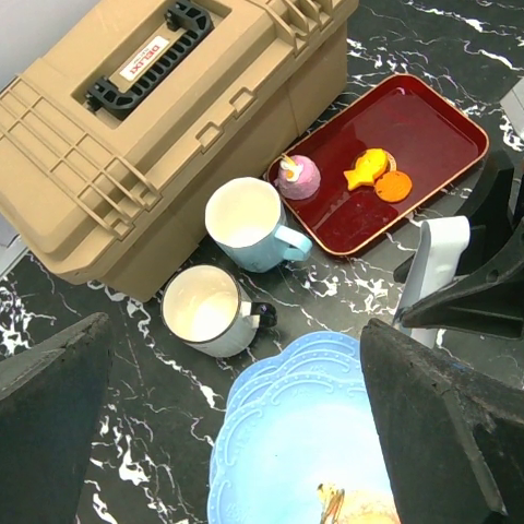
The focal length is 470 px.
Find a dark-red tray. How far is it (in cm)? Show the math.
Pixel: (400, 119)
Endpoints: (298, 219), (452, 106)
Apparent span = sqrt((452 - 298)**2 + (219 - 106)**2) = 191 px
Real span ~ 23.9 cm
Depth = focal length * real span / apparent span = 470 * 23.9 / 191 = 58.8 cm
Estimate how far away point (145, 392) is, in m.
0.577
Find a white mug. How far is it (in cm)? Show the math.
Pixel: (211, 316)
Endpoints: (190, 345), (237, 282)
Apparent span = sqrt((237 - 190)**2 + (345 - 282)**2) = 79 px
Real span ~ 8.0 cm
Depth = focal length * real span / apparent span = 470 * 8.0 / 79 = 47.6 cm
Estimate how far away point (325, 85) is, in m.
0.603
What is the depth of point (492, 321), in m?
0.322
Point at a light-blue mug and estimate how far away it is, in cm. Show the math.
Pixel: (246, 218)
Endpoints: (224, 184), (278, 264)
Apparent span = sqrt((278 - 224)**2 + (264 - 184)**2) = 97 px
Real span ~ 10.9 cm
Depth = focal length * real span / apparent span = 470 * 10.9 / 97 = 52.8 cm
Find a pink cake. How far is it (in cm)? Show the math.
Pixel: (300, 177)
Endpoints: (298, 155), (298, 199)
Apparent span = 199 - 155 = 44 px
Real span ~ 5.4 cm
Depth = focal length * real span / apparent span = 470 * 5.4 / 44 = 57.7 cm
